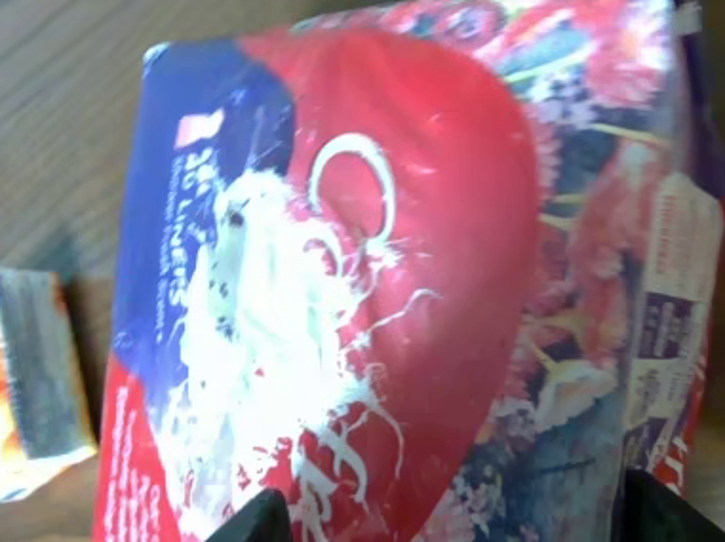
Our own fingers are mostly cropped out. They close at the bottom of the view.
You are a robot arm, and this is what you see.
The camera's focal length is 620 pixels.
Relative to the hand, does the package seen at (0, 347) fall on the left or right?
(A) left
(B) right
A
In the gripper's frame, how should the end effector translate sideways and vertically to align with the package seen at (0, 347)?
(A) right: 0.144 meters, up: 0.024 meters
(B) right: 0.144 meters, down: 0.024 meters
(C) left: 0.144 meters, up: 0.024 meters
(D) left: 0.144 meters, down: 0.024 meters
D
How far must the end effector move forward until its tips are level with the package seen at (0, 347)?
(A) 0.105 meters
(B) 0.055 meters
A
